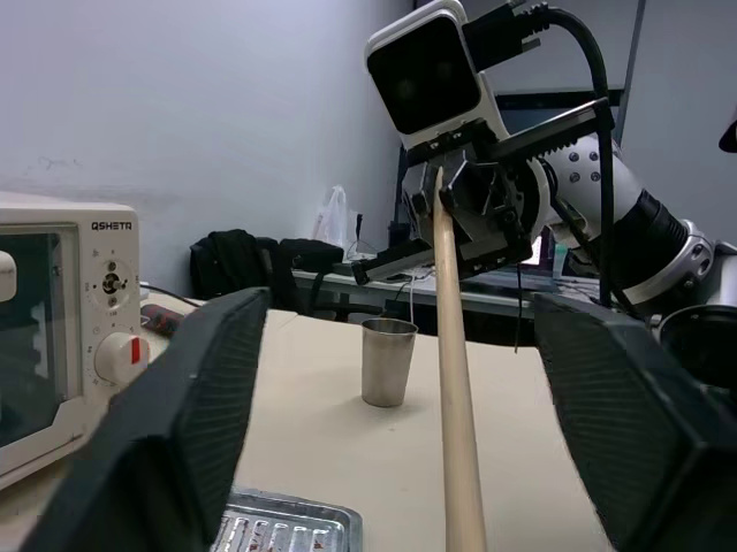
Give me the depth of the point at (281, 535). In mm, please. The camera is 280 mm from the point at (281, 535).
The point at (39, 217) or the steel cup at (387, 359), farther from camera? Probably the steel cup at (387, 359).
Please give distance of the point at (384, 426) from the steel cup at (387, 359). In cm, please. They're about 6.9 cm apart.
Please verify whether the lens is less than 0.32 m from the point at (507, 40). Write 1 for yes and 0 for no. 1
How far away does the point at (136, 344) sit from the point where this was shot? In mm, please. Close to 335 mm.
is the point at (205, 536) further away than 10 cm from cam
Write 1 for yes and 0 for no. 0
